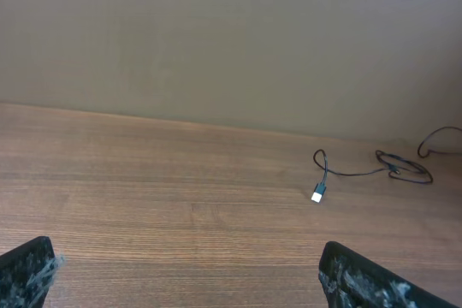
[request] Current distance from fingertips to the small plug located at 321,187?
[reply] 41.5 centimetres, roughly.
